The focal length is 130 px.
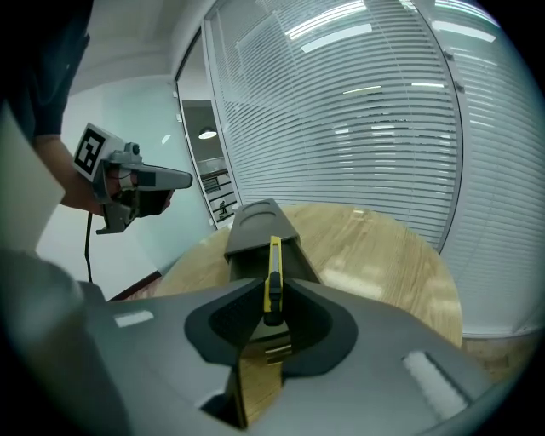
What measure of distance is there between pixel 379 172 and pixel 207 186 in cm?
219.7

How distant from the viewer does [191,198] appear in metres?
1.526

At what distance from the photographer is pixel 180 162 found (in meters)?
1.340

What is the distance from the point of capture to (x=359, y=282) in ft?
0.533

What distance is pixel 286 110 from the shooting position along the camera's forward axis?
44.6 centimetres

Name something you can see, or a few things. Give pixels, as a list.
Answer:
- utility knife (272, 271)

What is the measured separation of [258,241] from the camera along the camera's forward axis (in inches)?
7.75

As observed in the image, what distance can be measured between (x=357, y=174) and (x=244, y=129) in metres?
0.613

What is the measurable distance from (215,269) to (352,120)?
0.578m

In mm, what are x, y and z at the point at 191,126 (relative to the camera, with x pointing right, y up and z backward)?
(-1397, 1525, -1719)

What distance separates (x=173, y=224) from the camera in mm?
1387

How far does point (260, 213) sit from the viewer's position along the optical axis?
12.33 inches

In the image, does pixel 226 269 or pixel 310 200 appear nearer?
pixel 226 269

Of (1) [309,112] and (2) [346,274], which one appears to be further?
(1) [309,112]

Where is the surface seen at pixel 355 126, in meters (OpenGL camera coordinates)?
(0.267, 0.289, -0.325)

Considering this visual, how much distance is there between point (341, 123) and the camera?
0.349 meters

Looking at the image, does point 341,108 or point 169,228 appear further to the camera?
point 169,228

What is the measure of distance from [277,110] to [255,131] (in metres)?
0.172
